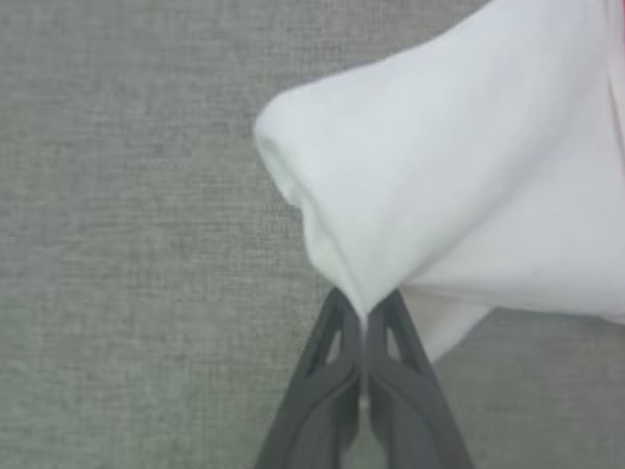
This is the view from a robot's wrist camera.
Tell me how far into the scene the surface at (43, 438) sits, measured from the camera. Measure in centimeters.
13.2

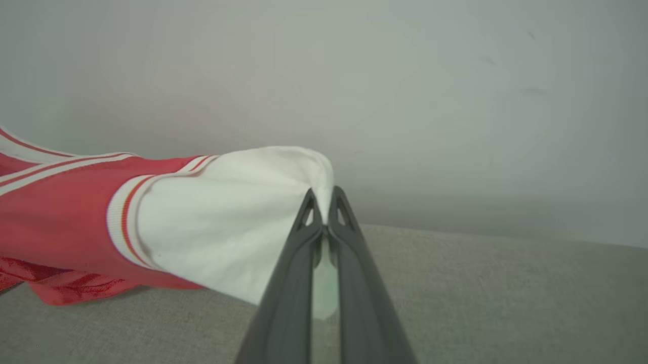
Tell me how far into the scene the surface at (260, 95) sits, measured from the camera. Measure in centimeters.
26.9

